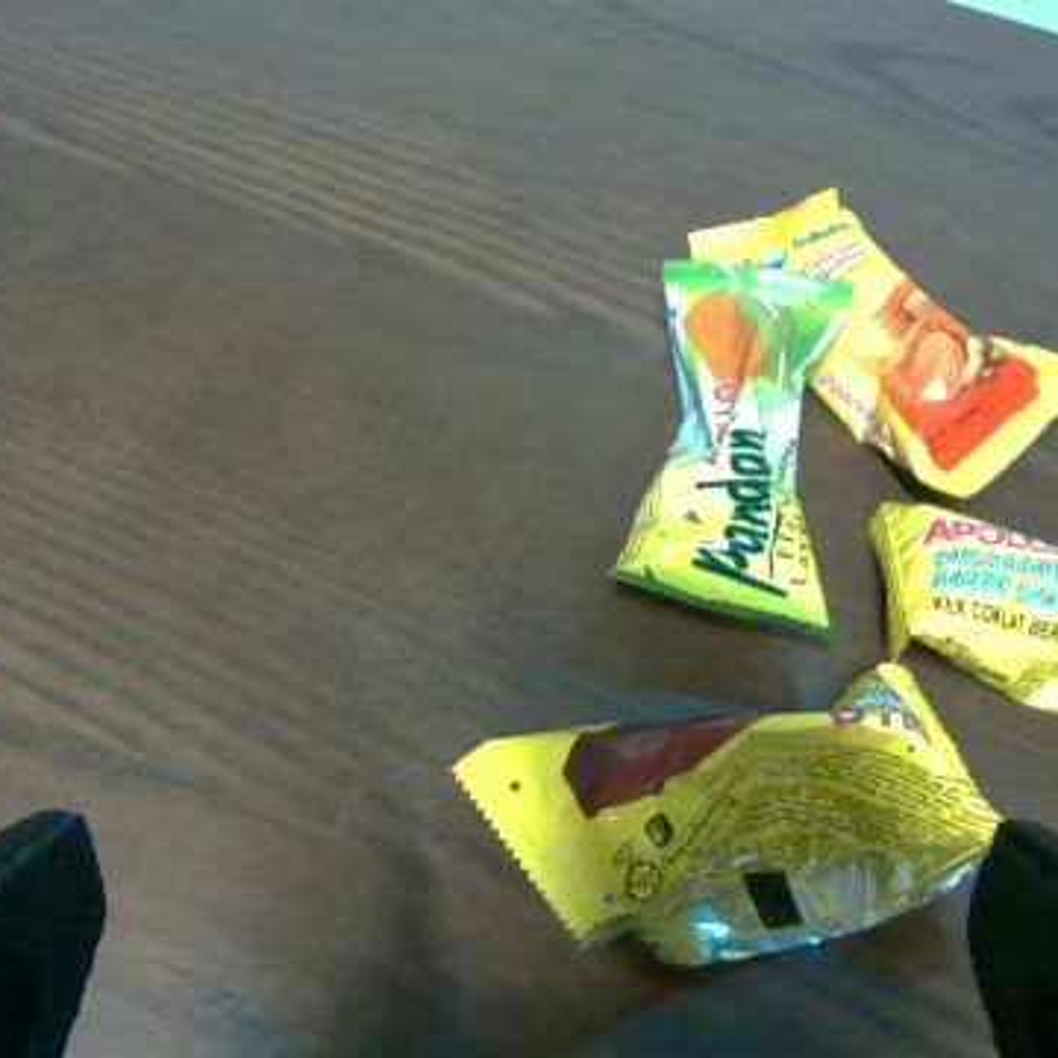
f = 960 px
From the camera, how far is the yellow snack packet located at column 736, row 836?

The depth is 18.1 cm.

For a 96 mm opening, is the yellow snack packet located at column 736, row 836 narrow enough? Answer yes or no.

yes

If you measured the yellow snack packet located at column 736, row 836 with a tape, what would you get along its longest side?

I'd put the yellow snack packet located at column 736, row 836 at 9.2 cm.

